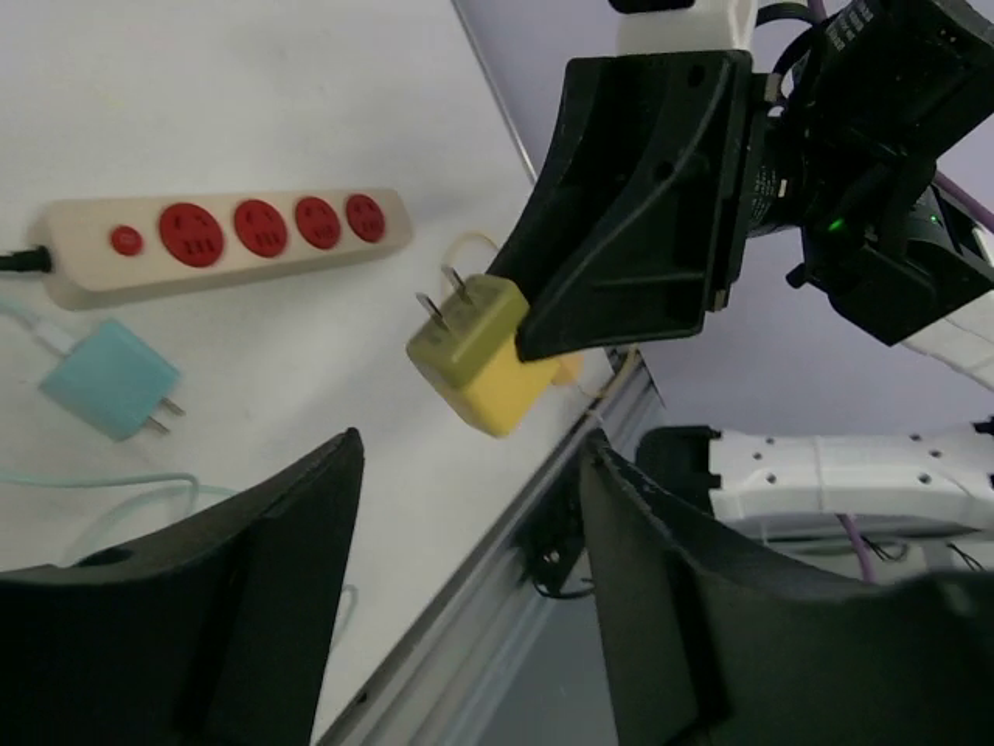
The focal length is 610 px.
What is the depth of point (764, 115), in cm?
21.9
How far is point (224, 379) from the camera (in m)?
0.352
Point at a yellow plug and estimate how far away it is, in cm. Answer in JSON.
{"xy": [463, 350], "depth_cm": 19.5}
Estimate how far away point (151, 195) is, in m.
0.343
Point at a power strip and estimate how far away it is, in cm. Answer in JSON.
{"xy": [146, 247], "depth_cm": 30.5}
